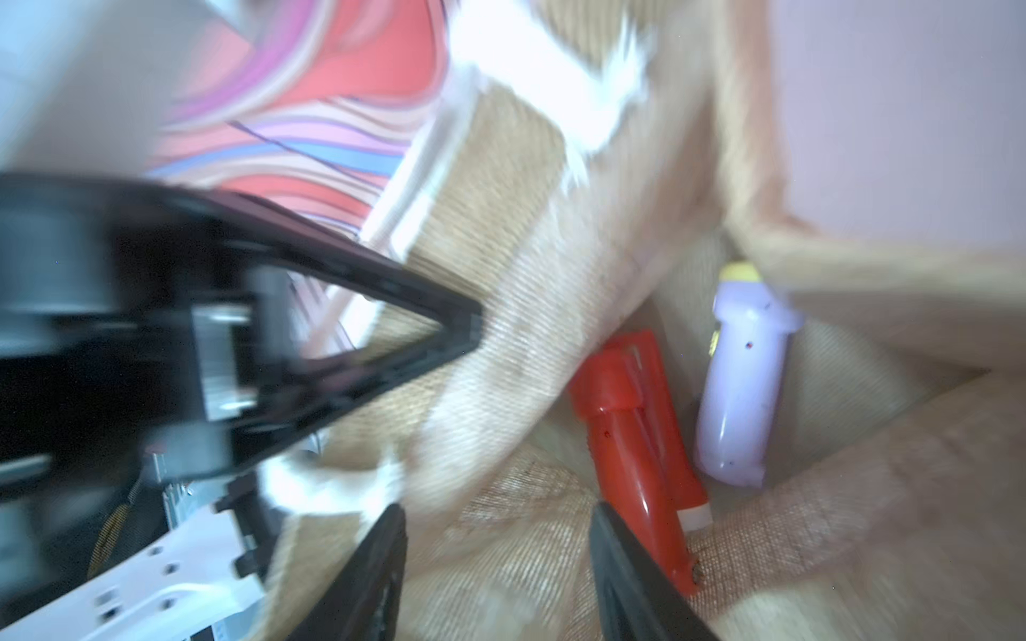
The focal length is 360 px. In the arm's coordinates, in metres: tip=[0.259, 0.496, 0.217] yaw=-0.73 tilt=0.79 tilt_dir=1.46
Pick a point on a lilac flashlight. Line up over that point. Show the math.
Lilac flashlight: at (738, 388)
Where the gripper would land: (616, 448)
Gap right in the picture ≈ 0.063 m
Gap up in the picture ≈ 0.032 m
Picture right, in the arm's axes = (cos(yaw), sin(yaw)) = (cos(-0.73), sin(-0.73)) = (0.745, -0.667)
Picture up, in the arm's axes = (-sin(yaw), cos(yaw)) = (0.667, 0.745)
Move = gap right * picture right + gap up * picture up = 0.063 * (0.745, -0.667) + 0.032 * (0.667, 0.745) = (0.068, -0.018) m
Target = tip + move = (0.259, 0.496) + (0.068, -0.018) = (0.327, 0.478) m
Distance to move = sqrt(0.068^2 + (-0.018)^2) = 0.070 m
Lined up before the move (within 0.02 m)? 0.070 >= 0.02, so no
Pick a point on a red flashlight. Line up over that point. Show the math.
Red flashlight: at (639, 444)
Where the gripper would land: (616, 448)
Gap right in the picture ≈ 0.012 m
Gap up in the picture ≈ 0.003 m
Picture right, in the arm's axes = (cos(yaw), sin(yaw)) = (cos(-0.73), sin(-0.73)) = (0.745, -0.667)
Picture up, in the arm's axes = (-sin(yaw), cos(yaw)) = (0.667, 0.745)
Move = gap right * picture right + gap up * picture up = 0.012 * (0.745, -0.667) + 0.003 * (0.667, 0.745) = (0.011, -0.006) m
Target = tip + move = (0.259, 0.496) + (0.011, -0.006) = (0.270, 0.490) m
Distance to move = sqrt(0.011^2 + (-0.006)^2) = 0.013 m
Lined up before the move (within 0.02 m)? 0.013 < 0.02, so yes
